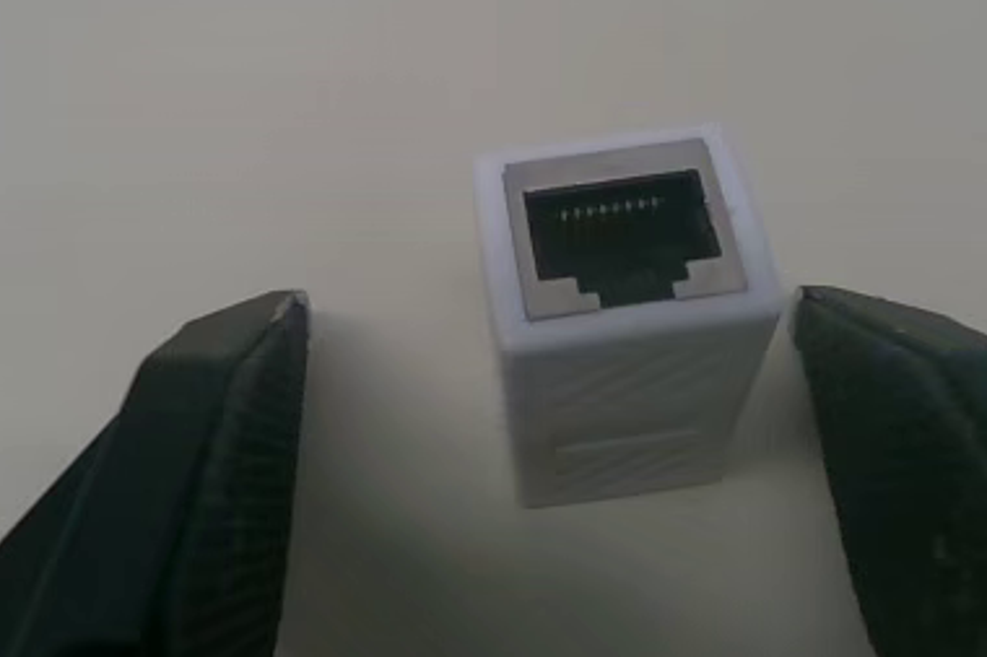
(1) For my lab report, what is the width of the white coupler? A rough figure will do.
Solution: 0.02m
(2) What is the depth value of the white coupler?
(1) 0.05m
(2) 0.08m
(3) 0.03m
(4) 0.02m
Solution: 2
